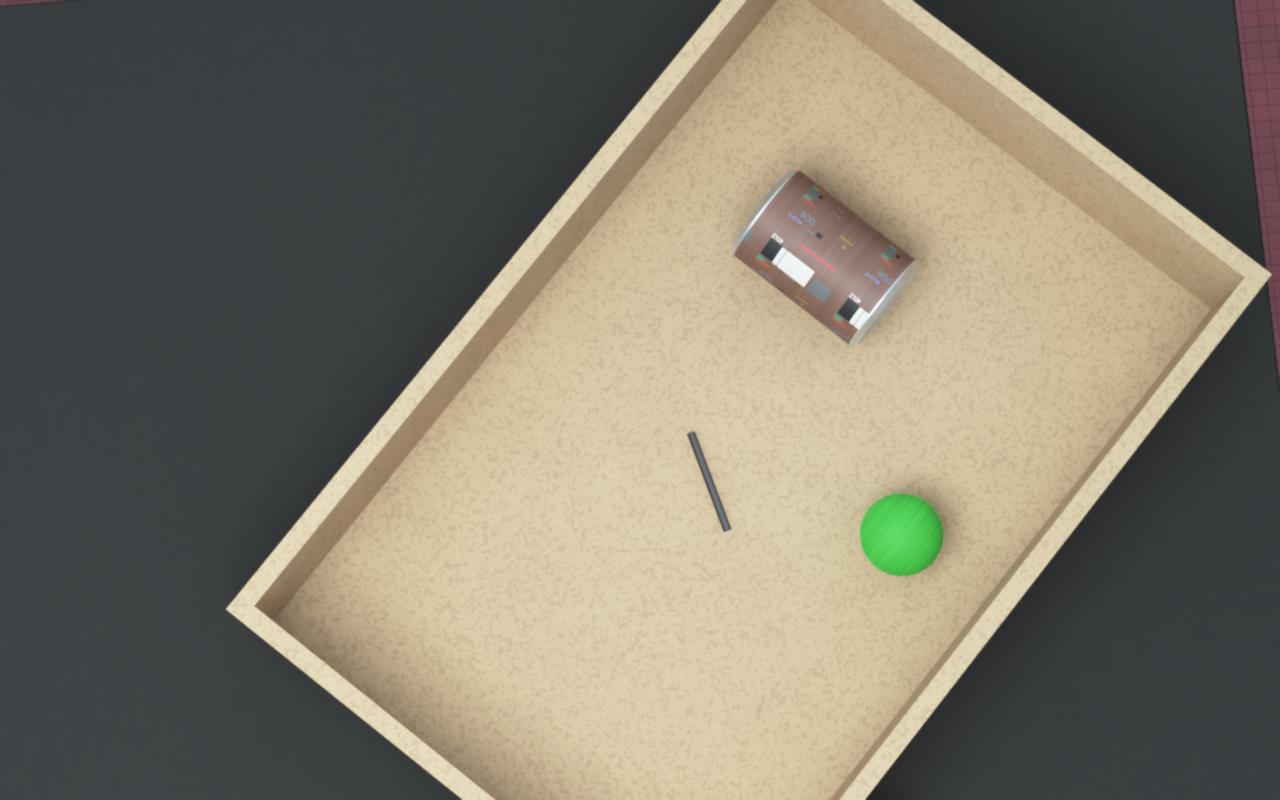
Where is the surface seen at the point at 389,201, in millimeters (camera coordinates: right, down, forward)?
(-176, -140, 2132)

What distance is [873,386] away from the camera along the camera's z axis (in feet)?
6.92

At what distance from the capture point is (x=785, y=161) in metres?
2.13

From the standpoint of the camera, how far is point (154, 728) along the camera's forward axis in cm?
207.6

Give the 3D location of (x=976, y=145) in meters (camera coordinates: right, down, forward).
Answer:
(0.237, -0.179, 2.137)

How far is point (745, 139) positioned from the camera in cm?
213.6

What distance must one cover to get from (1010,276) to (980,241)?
0.03m

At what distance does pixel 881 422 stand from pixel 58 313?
57.9 cm

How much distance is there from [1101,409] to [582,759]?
1.423 feet

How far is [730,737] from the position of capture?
207.4cm

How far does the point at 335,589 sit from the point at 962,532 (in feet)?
1.43

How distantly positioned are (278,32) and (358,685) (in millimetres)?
466

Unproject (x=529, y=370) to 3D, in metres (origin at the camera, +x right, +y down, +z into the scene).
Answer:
(-0.077, -0.021, 2.111)

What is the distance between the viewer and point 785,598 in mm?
2088

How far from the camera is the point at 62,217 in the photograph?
2.13 metres

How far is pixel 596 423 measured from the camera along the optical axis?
210.6 centimetres

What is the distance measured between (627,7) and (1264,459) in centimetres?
54.8

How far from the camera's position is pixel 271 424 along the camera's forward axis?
2108 millimetres
